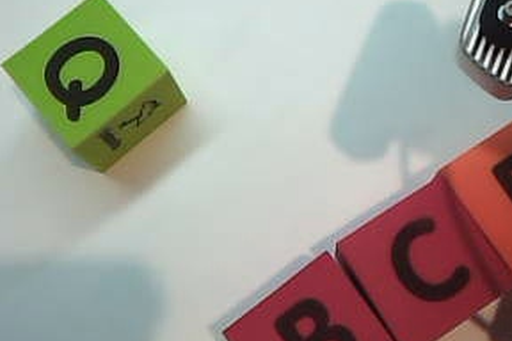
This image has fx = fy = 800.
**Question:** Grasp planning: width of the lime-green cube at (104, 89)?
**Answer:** approx. 5.0 cm

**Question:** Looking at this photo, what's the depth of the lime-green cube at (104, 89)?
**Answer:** approx. 33.9 cm

